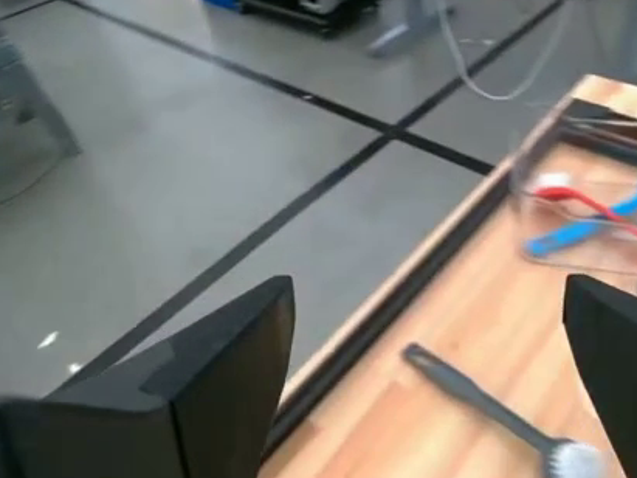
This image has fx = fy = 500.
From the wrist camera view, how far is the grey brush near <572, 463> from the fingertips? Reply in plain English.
I'd put it at 33.3 cm.
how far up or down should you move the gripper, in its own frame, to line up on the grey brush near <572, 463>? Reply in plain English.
Go 24.4 cm down.
